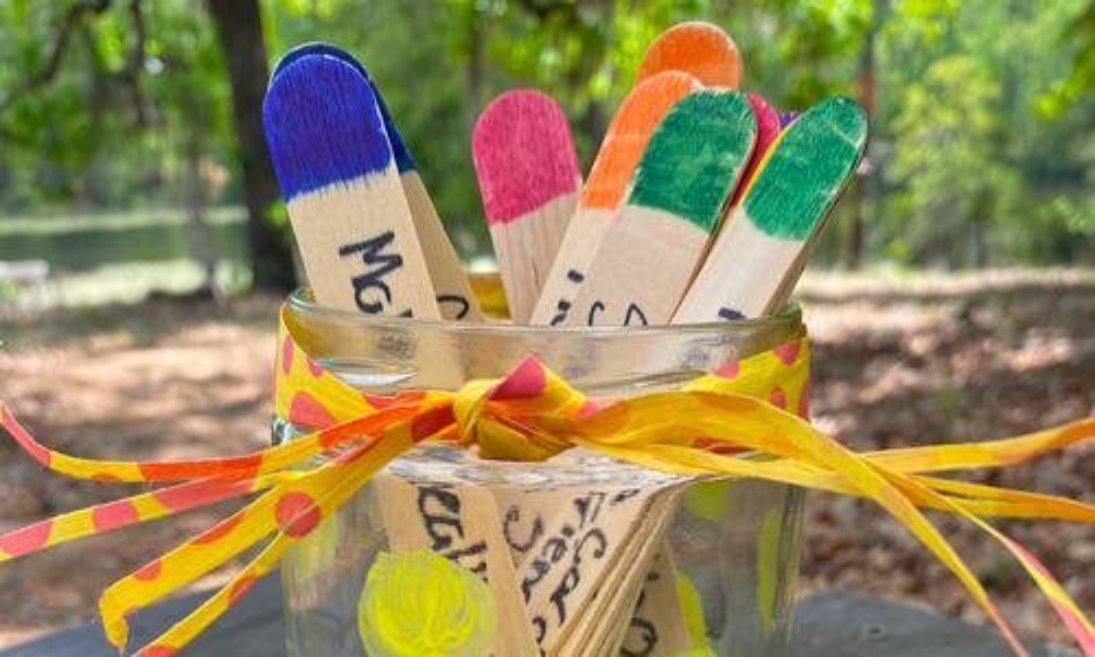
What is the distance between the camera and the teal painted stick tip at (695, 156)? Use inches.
8.7 in

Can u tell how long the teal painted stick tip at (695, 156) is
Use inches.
0.8 in

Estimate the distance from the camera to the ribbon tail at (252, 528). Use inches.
8.3 in

